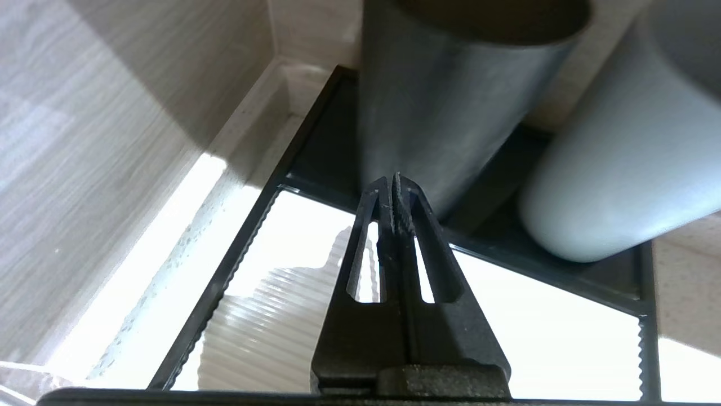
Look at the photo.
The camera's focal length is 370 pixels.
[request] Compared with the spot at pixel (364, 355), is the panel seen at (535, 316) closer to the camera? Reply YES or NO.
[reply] NO.
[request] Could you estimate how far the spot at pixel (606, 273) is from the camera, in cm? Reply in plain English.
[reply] It's 19.6 centimeters away.
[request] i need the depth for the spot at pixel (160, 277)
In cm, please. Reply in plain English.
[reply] Its depth is about 20.4 centimeters.
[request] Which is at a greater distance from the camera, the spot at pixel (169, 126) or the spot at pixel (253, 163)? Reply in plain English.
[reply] That would be the spot at pixel (253, 163).
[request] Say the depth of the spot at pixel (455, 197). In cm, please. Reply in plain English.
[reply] Around 18.3 centimeters.
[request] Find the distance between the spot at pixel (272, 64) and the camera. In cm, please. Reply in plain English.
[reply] I'd estimate 26.8 centimeters.
